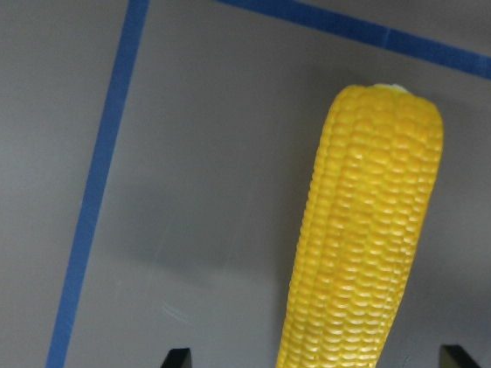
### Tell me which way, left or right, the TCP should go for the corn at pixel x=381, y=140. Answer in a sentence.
To line up with the corn at pixel x=381, y=140, the gripper must shift right.

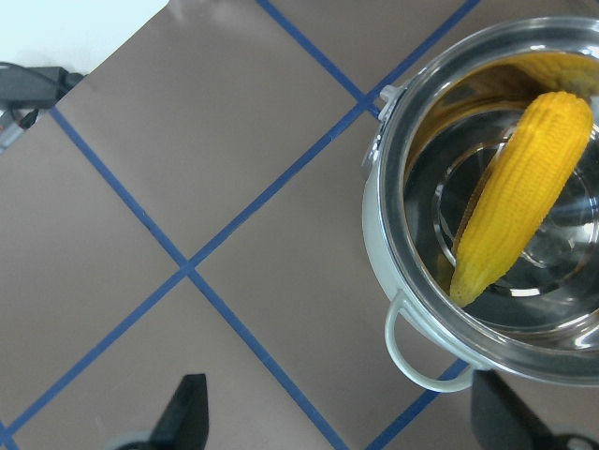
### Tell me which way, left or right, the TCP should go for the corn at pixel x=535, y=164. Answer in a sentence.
To line up with the corn at pixel x=535, y=164, the gripper must shift right.

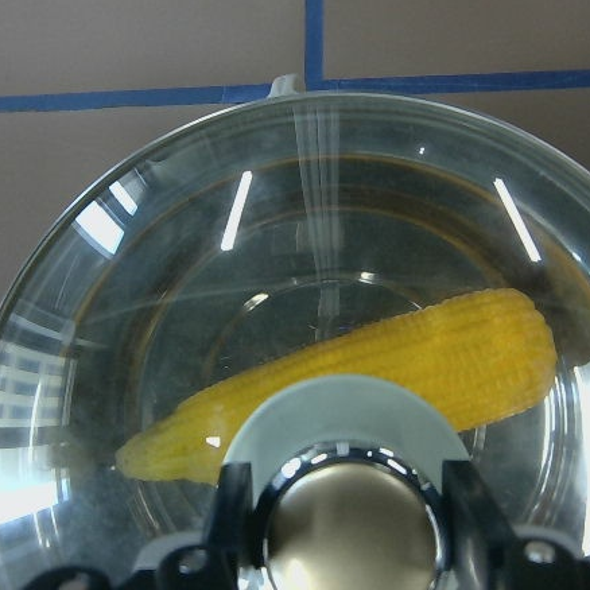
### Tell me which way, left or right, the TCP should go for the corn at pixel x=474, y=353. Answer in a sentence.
To line up with the corn at pixel x=474, y=353, the gripper must shift right.

